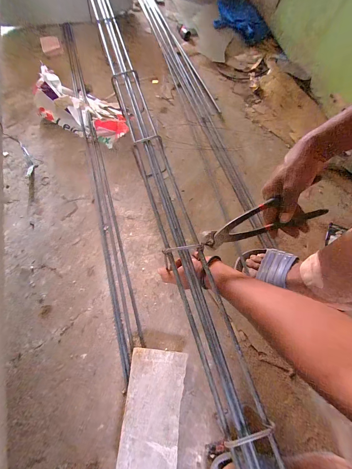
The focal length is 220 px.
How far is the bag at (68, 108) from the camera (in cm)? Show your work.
Edges: (35, 85), (123, 136)
Physical size ≈ 34.4 cm
Size in pixels = √((123 − 35)² + (136 − 85)²) = 102 px
Depth = focal length × physical size / size in pixels = 220 × 34.4 / 102 = 74.2 cm
